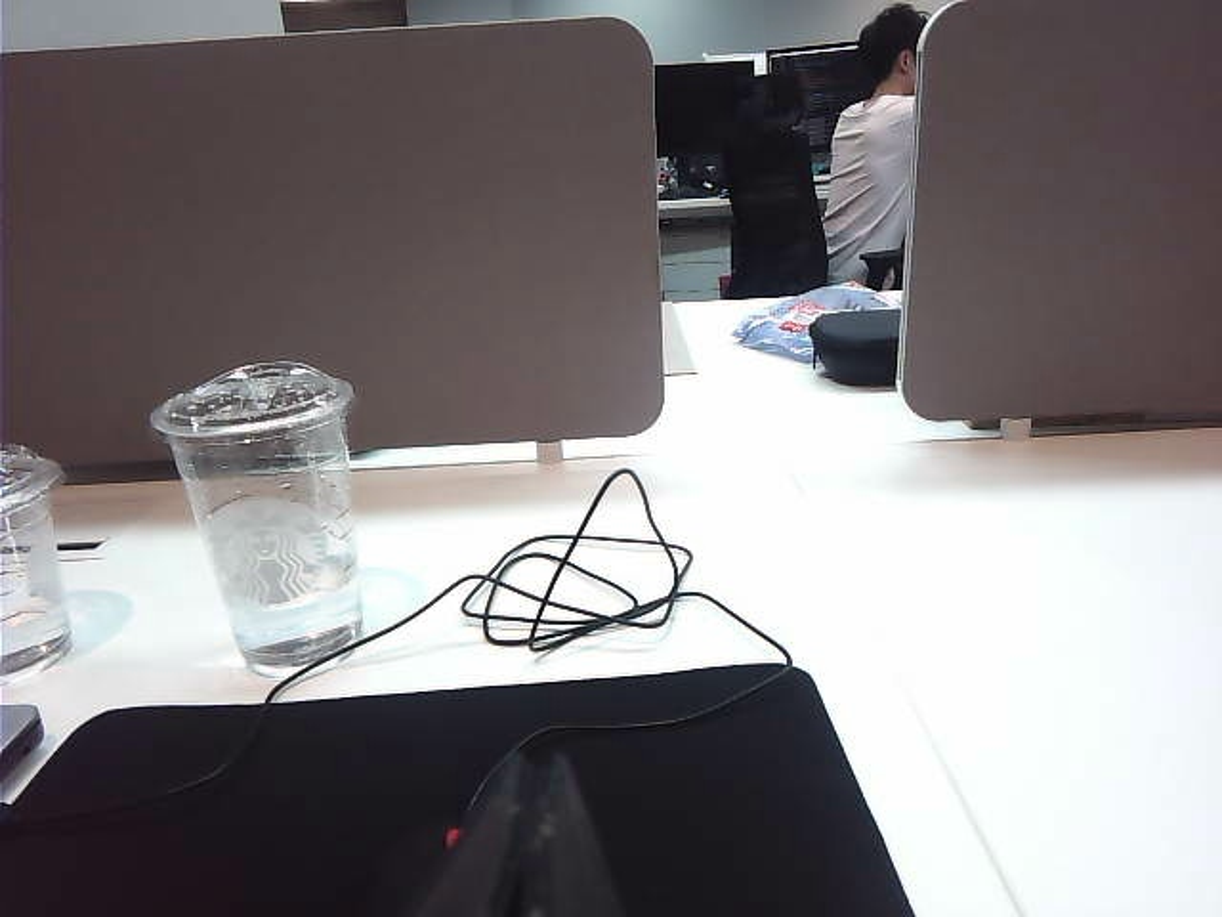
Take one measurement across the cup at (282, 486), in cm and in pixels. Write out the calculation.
Real span ≈ 15.9 cm
Opposite edges: (237, 370), (343, 644)
Span in pixels = √((343 − 237)² + (644 − 370)²) = 294 px
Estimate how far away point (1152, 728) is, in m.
0.39
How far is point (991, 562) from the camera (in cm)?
54.6
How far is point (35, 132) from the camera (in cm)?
64.8
